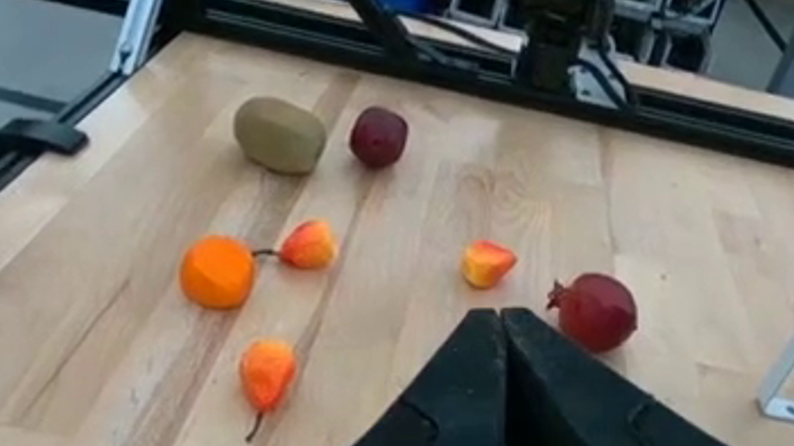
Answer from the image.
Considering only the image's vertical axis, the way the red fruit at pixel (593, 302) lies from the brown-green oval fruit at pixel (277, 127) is down.
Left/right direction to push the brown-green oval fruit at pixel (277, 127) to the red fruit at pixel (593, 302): right.
